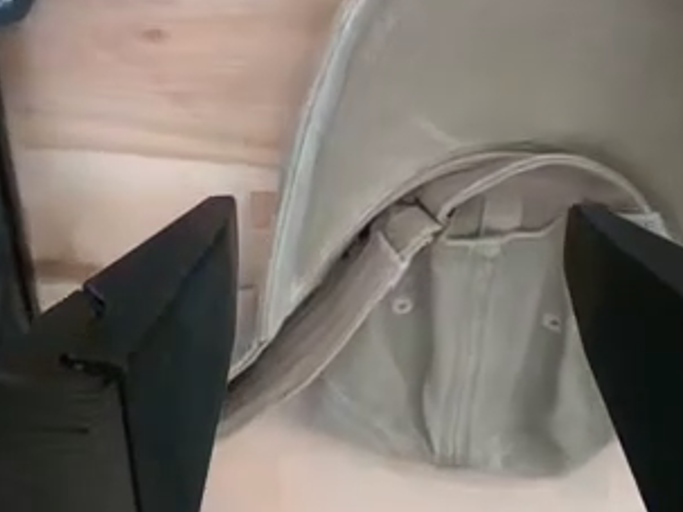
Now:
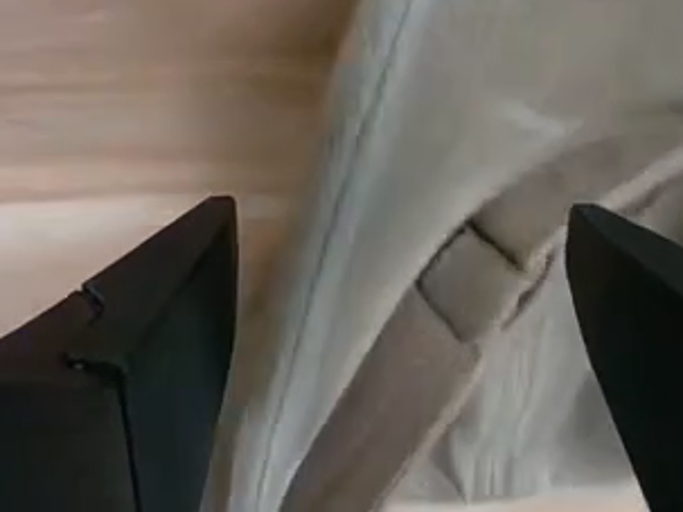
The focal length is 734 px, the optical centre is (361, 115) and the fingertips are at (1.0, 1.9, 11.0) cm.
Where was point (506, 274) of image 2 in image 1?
[427, 221]
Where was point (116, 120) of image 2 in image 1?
[236, 117]
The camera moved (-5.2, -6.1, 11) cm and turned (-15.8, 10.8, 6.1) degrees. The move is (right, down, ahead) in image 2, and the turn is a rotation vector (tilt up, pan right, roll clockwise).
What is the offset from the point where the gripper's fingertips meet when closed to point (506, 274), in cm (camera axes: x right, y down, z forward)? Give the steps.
Same point in image 1: (427, 221)
Lens distortion: small
With the camera's turn undone = (427, 221) rotated by (15.8, -10.8, -6.1) degrees = (288, 17)
Disparity in y = 17 - 274 = -257 px
Pixels from centre = 17 - 115 = -98 px
Depth = (focal length × move down - pixels from centre × move ahead) / disparity = (734 × (-6.1) - (-98) × 11) / (-257) = (-4477.4 - (-1078)) / (-257) = -3399.4 / (-257) = 13.2 cm
Right of the camera = (x - centre x) × depth / focal length = (506 - 361) × 13.2 / 734 = 2.6 cm
Down from the camera = (y - centre y) × depth / focal length = (274 - 115) × 13.2 / 734 = 2.9 cm
From the fingertips = (right, down, depth) - fingertips = (2.6, 2.9, 13.2) - (1.0, 1.9, 11.0) = (1.6, 1.0, 2.2) cm
Between the fingers? no
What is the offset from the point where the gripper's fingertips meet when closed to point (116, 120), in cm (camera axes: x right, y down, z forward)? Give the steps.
Same point in image 1: (236, 117)
Lens distortion: small
With the camera's turn undone = (236, 117) rotated by (15.8, -10.8, -6.1) degrees = (68, -74)
Disparity in y = -74 - 120 = -194 px
Pixels from centre = -74 - 115 = -189 px
Depth = (focal length × move down - pixels from centre × move ahead) / disparity = (734 × (-6.1) - (-189) × 11) / (-194) = (-4477.4 - (-2079)) / (-194) = -2398.4 / (-194) = 12.4 cm
Right of the camera = (x - centre x) × depth / focal length = (116 - 361) × 12.4 / 734 = -4.1 cm
Down from the camera = (y - centre y) × depth / focal length = (120 - 115) × 12.4 / 734 = 0.1 cm
From the fingertips = (right, down, depth) - fingertips = (-4.1, 0.1, 12.4) - (1.0, 1.9, 11.0) = (-5.1, -1.8, 1.4) cm
Between the fingers? no
